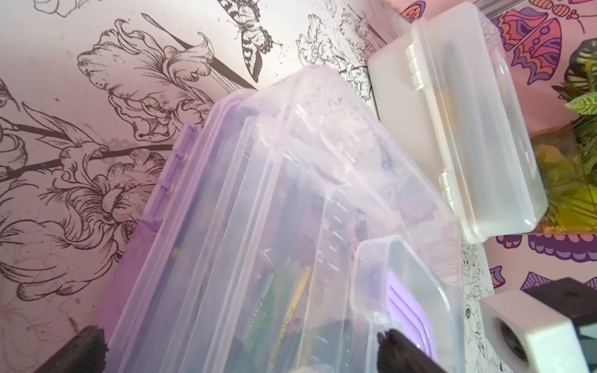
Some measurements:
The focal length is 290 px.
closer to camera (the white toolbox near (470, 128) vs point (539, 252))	the white toolbox near (470, 128)
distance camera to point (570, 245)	24.8 inches
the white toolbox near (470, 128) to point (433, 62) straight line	3.4 inches
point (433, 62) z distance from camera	15.4 inches
